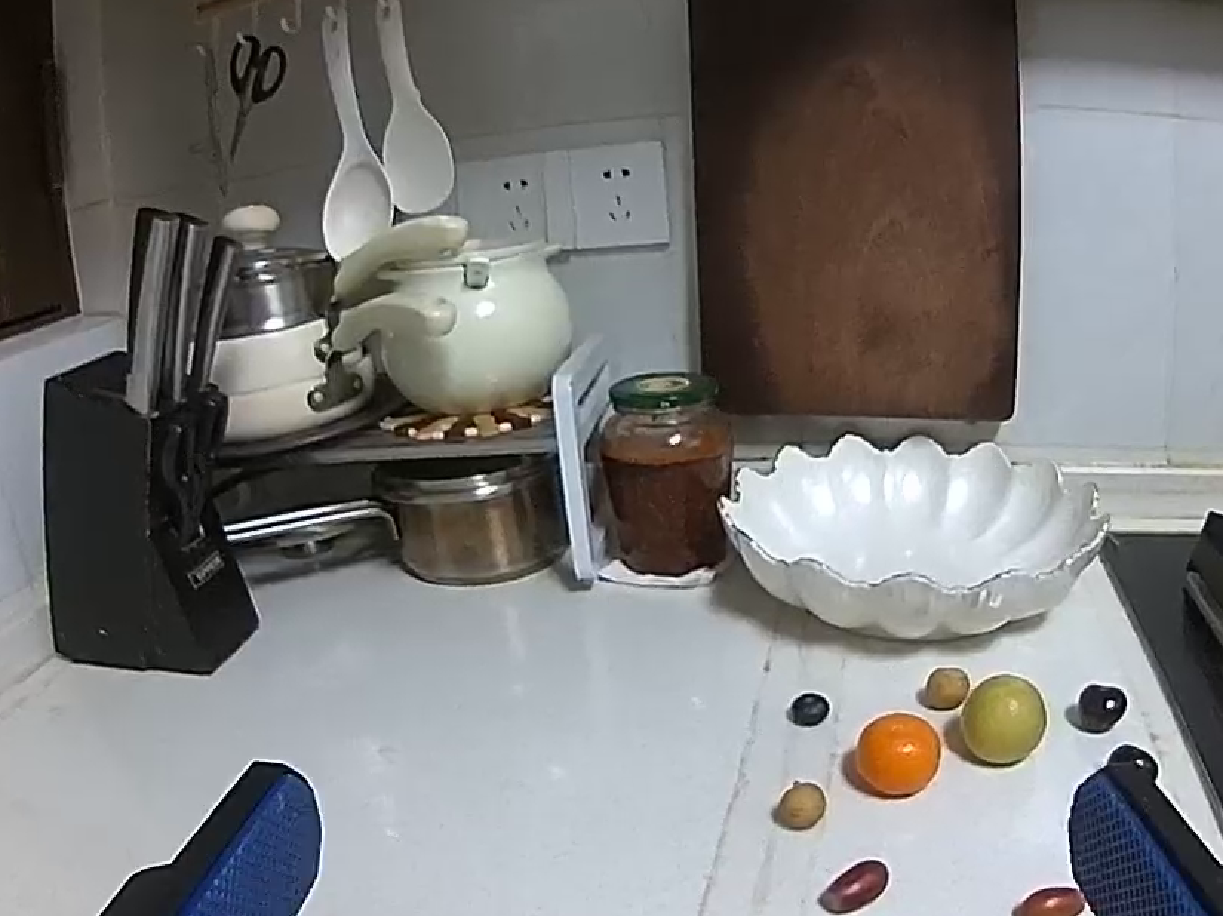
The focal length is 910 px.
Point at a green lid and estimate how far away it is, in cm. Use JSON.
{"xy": [658, 389], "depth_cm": 67.9}
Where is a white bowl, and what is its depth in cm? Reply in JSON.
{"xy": [913, 541], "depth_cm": 73.1}
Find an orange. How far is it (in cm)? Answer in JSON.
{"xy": [897, 749], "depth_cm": 44.2}
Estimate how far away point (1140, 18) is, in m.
0.615
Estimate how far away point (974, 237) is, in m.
0.689
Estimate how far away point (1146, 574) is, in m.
0.649
